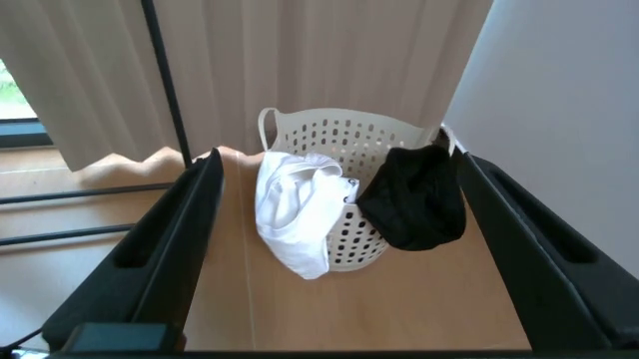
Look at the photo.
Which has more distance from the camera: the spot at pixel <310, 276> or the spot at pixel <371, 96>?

The spot at pixel <371, 96>.

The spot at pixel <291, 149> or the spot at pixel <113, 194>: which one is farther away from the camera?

The spot at pixel <113, 194>.

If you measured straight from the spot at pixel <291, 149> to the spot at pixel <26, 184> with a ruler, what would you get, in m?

0.901 m.

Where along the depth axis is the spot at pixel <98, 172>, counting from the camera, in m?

1.128 m.

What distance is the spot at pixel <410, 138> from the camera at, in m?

0.908 m.

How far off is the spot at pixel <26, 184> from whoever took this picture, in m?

1.057 m.

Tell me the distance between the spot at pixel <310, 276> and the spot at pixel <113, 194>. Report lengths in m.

0.763 m.

